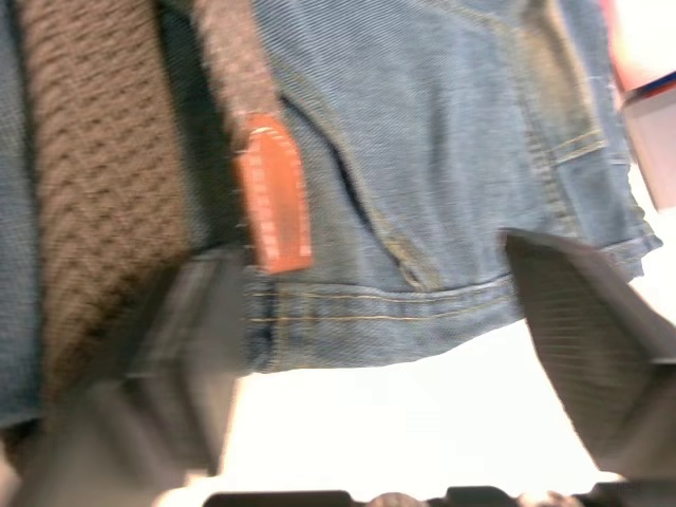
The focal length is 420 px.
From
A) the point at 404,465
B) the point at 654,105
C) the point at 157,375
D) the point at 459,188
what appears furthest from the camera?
the point at 654,105

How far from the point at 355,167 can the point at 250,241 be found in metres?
0.067

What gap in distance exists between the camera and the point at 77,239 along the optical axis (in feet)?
0.288

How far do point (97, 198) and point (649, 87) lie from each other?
1.642 ft

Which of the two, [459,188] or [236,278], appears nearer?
[236,278]

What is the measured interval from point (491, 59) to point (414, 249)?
0.147 metres

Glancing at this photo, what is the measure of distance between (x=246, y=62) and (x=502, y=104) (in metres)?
0.182

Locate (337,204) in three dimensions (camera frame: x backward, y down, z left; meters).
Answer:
(-0.148, -0.016, 0.000)

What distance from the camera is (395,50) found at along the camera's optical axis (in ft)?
0.626

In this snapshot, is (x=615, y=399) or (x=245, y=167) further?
(x=245, y=167)

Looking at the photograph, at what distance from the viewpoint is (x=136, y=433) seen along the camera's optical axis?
0.064m

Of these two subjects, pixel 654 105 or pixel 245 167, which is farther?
pixel 654 105

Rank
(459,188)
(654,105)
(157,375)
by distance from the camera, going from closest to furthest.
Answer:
(157,375) → (459,188) → (654,105)

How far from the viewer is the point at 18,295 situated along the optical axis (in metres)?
0.085

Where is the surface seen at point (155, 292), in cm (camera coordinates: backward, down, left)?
(-7.2, 0.7, 3.1)

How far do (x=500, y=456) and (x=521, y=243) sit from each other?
138 millimetres

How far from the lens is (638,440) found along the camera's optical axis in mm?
64

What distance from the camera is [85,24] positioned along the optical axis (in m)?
0.101

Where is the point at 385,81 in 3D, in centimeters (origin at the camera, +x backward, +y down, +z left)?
(-18.3, -7.3, -2.1)

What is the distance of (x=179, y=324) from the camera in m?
0.065

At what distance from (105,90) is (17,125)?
2.0 cm

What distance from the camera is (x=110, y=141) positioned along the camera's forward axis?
0.098 metres

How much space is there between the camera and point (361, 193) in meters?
0.158
